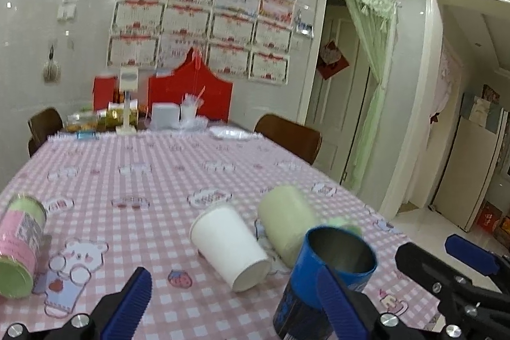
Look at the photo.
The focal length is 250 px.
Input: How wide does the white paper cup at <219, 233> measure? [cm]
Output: I'd say 5.8 centimetres.
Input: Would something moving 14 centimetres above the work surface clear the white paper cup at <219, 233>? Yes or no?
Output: Yes
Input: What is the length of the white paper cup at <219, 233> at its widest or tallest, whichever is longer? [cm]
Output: About 10.4 centimetres, I think.
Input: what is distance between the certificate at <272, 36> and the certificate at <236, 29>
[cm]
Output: Somewhere around 24.0 centimetres.
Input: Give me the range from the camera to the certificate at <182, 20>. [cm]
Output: Estimated at 105.6 centimetres.
